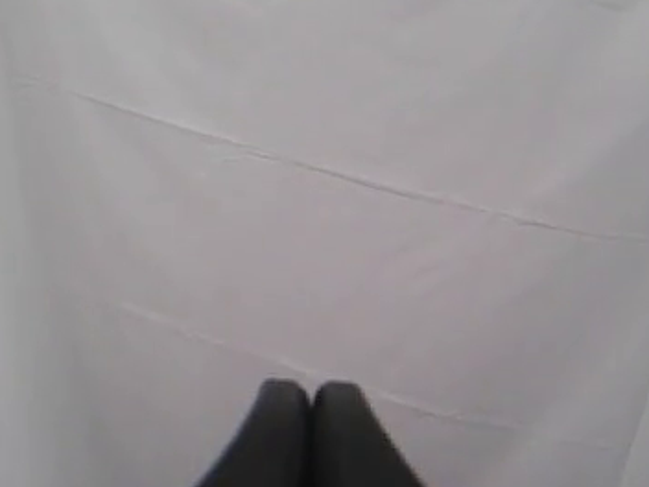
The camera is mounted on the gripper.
**Question:** Where along the depth axis is the surface at (325, 190), counting from the camera? Answer in inches.
**Answer:** Depth: 38.2 in.

**Question:** How far away from the viewer does the surface at (417, 78) sit? Answer in inches.
**Answer:** It's roughly 36.9 in from the lens.

**Question:** Say the depth of the surface at (535, 384). Answer in inches.
**Answer:** About 39.1 in.

**Question:** How far does the surface at (517, 334) lie from the point of view of this shot? Answer in inches.
**Answer:** The camera is 38.7 in from the surface at (517, 334).

**Question:** how far is the surface at (135, 259) from the surface at (535, 384) in real life
Answer in inches.
**Answer:** Close to 18.1 in.

**Question:** What's the depth to the surface at (135, 259)? Answer in inches.
**Answer:** Roughly 39.9 in.

**Question:** How far away from the viewer does the surface at (517, 279) sit? Answer in inches.
**Answer:** 38.2 in, roughly.

**Question:** Measure the surface at (325, 190) to the surface at (517, 334), straight line. Answer in inches.
**Answer:** About 10.1 in apart.

